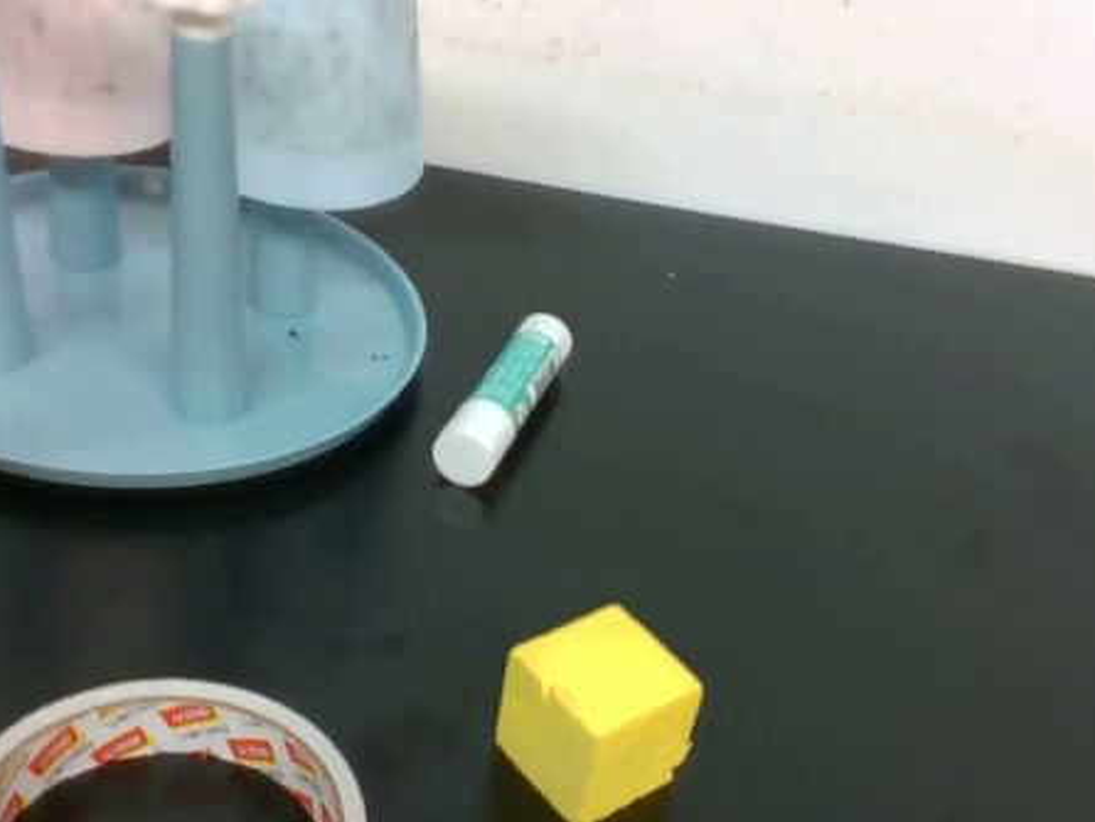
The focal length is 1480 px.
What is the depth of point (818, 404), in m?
0.517
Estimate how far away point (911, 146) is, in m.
0.599
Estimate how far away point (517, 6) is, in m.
0.578
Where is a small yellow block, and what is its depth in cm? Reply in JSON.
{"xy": [599, 707], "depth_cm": 34.6}
